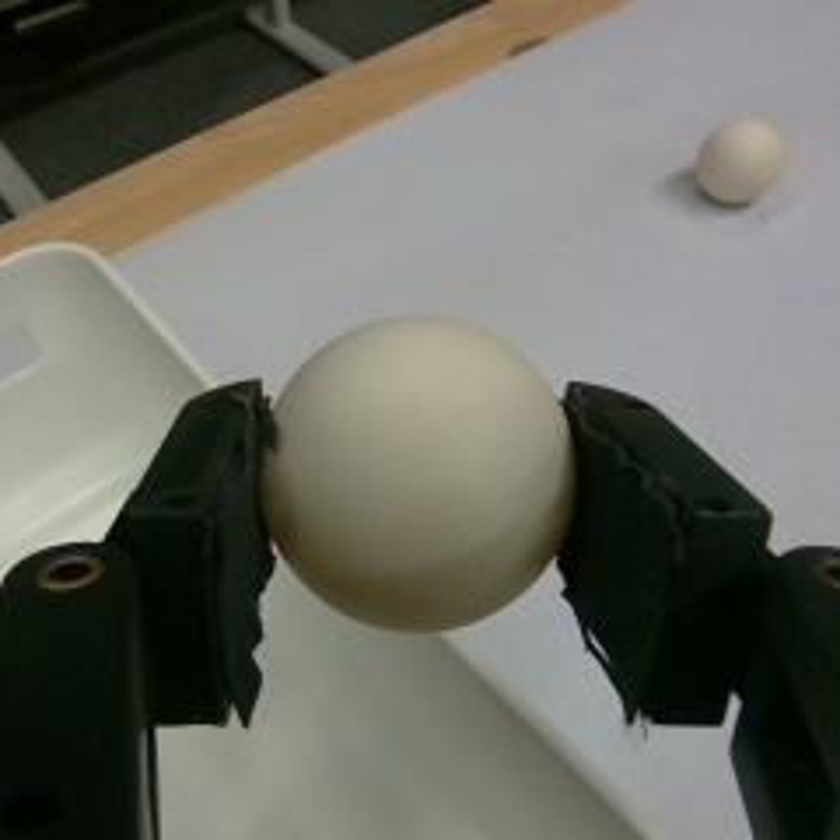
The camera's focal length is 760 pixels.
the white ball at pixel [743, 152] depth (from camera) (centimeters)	36.0
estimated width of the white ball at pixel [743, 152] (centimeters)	3.9
